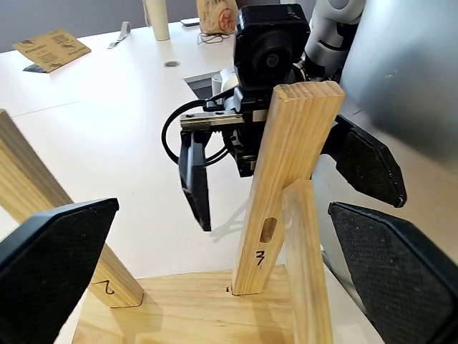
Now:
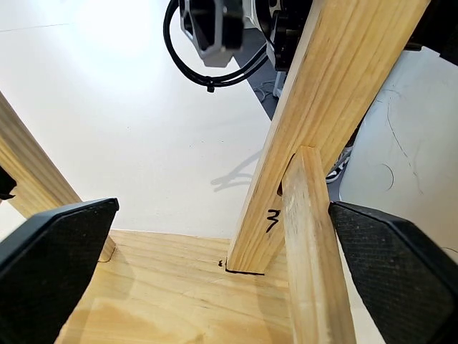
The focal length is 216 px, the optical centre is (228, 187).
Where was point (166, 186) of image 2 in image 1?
[173, 239]
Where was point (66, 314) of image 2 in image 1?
on the gripper
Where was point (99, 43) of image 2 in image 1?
[93, 121]
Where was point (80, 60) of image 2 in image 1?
[79, 139]
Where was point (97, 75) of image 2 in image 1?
[97, 151]
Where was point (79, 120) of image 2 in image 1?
[90, 194]
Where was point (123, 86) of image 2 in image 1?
[121, 157]
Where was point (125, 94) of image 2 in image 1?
[125, 164]
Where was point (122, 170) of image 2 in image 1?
[135, 232]
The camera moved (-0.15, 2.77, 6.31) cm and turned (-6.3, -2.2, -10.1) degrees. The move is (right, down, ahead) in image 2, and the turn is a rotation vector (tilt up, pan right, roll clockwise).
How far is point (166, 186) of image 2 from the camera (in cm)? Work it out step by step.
Match in image 1: (173, 239)
Lens distortion: small
With the camera's turn undone = (173, 239) rotated by (6.3, 2.2, 10.1) degrees = (177, 205)
Parallax in y = 205 - 186 = 19 px
Pixels from centre = 205 - 187 = 18 px
Depth = (focal length * move down - pixels from centre * move ahead) / parallax = (216 * 2.77 - 18 * 6.31) / 19 = (598.32 - 113.58) / 19 = 484.74 / 19 = 25.5 cm
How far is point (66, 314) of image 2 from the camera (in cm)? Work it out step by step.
Match in image 1: it moves with the camera, so can't triangulate
Depth ≈ 6.8 cm
